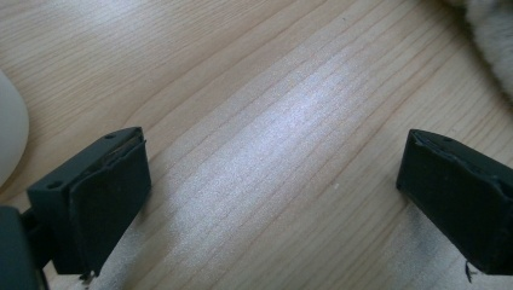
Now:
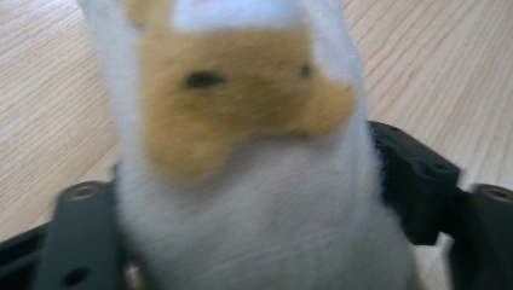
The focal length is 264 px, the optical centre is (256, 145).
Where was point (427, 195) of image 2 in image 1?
moved
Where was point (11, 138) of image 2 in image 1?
out of view
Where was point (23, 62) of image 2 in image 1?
out of view
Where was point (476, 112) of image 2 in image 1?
out of view
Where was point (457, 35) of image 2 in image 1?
out of view
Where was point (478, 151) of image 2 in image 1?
out of view
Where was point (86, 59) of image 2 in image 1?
out of view
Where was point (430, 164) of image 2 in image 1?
on the gripper
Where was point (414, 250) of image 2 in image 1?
out of view
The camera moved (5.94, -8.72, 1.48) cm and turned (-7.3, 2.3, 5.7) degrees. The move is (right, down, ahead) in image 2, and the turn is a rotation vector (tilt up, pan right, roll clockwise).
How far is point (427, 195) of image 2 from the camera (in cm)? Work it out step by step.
In image 1: it moved, so can't triangulate
Depth by eye ≈ 6.8 cm
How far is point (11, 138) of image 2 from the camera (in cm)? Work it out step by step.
In image 1: out of view, so can't triangulate
Depth by eye ≈ 10.8 cm
